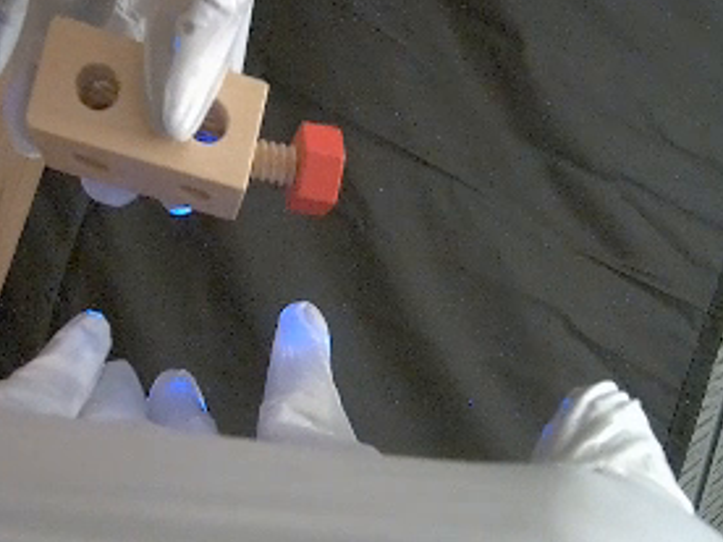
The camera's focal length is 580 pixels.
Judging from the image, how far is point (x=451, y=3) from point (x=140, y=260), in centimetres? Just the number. 45.0
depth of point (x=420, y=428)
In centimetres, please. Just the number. 68.0
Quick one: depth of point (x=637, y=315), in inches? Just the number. 31.0
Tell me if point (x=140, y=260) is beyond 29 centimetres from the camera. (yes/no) Yes.
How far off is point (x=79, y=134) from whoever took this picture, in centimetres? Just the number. 14.8
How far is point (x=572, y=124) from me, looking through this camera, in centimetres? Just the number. 77.6
